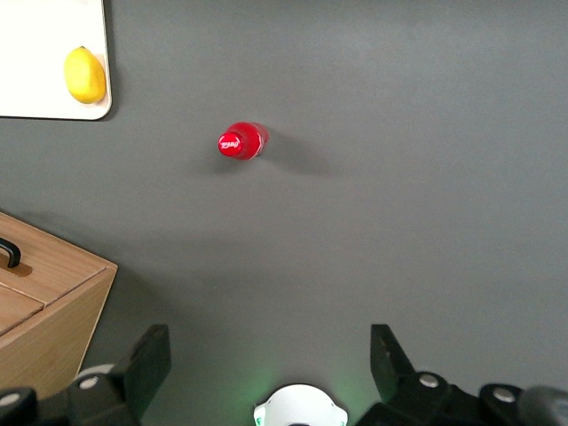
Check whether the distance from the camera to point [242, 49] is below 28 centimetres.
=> no
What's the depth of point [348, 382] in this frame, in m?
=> 0.690 metres
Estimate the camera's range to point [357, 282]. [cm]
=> 63.5 centimetres
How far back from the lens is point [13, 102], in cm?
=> 57.4 centimetres
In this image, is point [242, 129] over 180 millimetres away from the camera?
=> yes
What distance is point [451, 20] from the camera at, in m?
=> 0.522 metres
